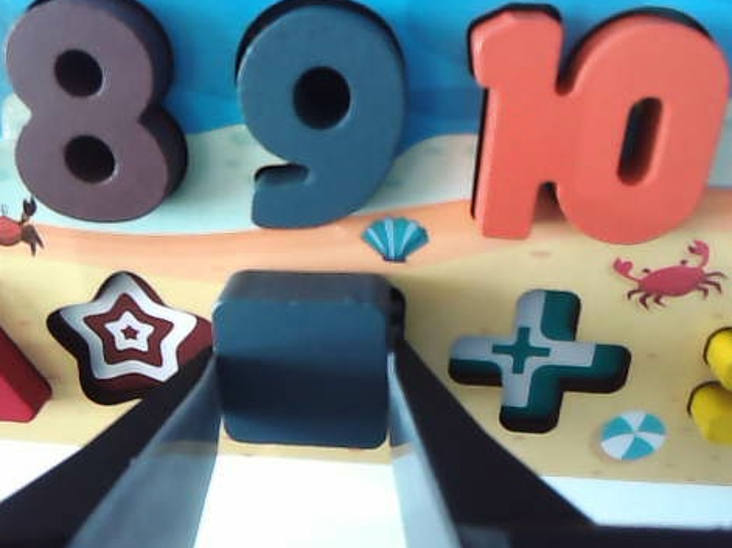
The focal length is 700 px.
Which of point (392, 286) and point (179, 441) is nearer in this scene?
point (179, 441)

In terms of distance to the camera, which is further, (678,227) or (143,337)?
(143,337)

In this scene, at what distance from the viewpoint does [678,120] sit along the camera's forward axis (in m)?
0.111

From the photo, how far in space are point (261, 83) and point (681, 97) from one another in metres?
0.065

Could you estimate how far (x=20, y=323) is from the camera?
142 millimetres

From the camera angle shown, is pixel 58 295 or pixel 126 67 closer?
pixel 126 67

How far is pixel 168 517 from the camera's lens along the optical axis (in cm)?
10.3

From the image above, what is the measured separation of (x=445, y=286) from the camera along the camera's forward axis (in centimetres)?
13.5

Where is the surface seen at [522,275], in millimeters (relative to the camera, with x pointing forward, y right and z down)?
(133, 29, 0)

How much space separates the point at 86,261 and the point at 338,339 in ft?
0.170

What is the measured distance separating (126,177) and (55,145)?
1.2 centimetres

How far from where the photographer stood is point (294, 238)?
0.429ft

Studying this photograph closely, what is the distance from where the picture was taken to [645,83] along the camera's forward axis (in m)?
0.108

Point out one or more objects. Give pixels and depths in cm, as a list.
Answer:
- cube (306, 354): 12.6 cm

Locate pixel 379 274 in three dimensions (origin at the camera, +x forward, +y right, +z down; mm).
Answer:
(134, 3, 0)

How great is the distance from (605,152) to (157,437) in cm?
8.1

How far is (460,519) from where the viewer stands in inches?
3.02

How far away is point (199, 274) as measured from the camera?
0.135m
